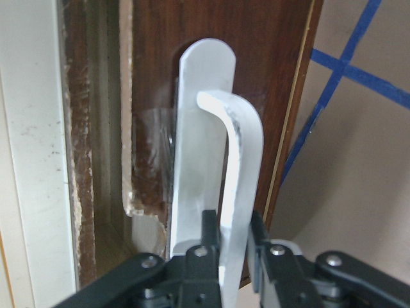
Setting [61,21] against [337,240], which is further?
[337,240]

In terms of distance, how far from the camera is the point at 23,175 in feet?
0.55

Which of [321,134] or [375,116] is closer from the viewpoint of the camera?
[375,116]

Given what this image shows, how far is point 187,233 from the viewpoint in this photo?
16.4 cm

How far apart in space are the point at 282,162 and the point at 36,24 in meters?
0.24

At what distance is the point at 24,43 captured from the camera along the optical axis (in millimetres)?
146

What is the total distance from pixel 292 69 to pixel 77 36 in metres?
0.18

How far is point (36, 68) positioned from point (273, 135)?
0.651ft

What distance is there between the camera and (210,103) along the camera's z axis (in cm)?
13.6

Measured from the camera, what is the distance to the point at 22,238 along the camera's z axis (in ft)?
0.59

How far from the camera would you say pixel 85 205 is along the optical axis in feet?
0.62

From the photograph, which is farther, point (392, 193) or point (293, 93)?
point (293, 93)

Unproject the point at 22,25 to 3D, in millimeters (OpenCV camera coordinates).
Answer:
(-90, -61, 143)

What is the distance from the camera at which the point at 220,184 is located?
164 mm

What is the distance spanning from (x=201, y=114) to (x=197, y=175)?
3.2 cm

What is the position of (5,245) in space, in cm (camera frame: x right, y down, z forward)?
(-12.2, 5.5, 17.7)

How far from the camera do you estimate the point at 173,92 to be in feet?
0.48
